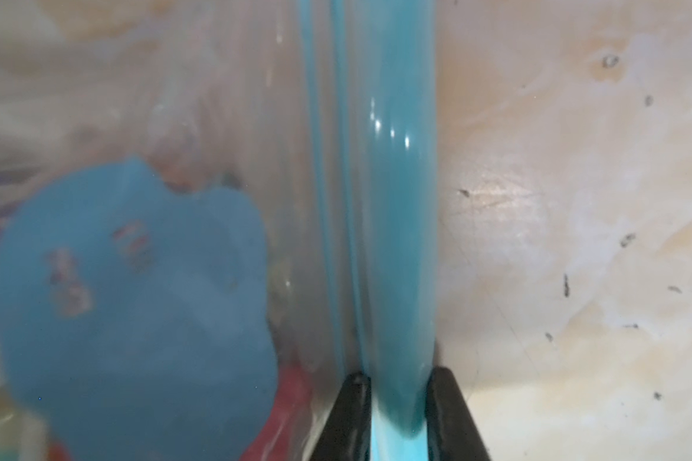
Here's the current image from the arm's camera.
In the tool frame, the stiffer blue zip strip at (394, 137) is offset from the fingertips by 0 mm to the right, 61 mm up and 6 mm forward.
